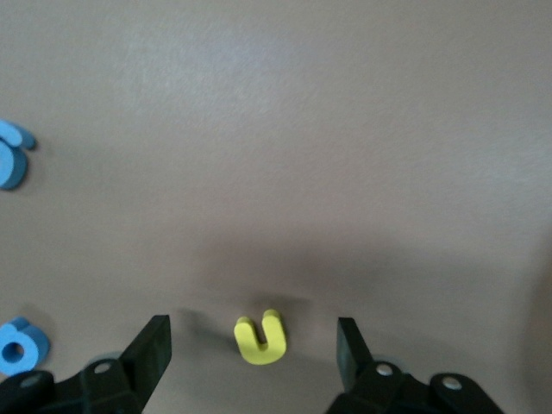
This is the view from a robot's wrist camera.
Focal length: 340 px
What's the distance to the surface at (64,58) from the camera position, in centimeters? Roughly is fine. 16 cm.
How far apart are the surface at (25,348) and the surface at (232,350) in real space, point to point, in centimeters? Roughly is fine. 10 cm.
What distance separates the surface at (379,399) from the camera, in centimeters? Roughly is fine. 9 cm.
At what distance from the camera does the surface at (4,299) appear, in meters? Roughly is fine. 0.17 m.
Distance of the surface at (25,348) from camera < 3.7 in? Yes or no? No.
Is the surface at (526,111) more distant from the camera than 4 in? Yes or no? Yes.
